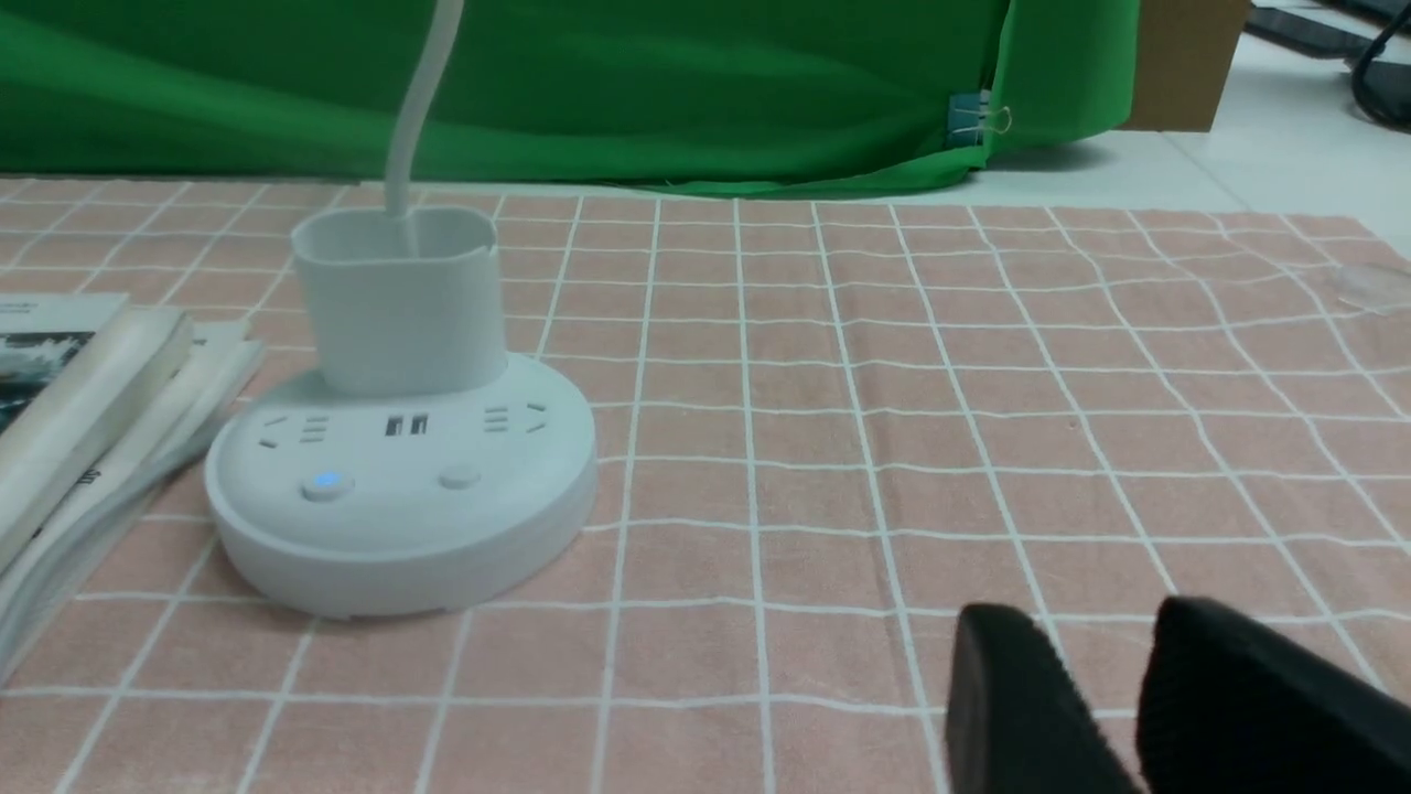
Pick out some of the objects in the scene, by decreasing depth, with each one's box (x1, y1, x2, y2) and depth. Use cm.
brown cardboard box: [1122, 0, 1250, 131], 69.3 cm
green cloth: [0, 0, 1138, 197], 63.3 cm
white round lamp base: [205, 354, 597, 619], 32.6 cm

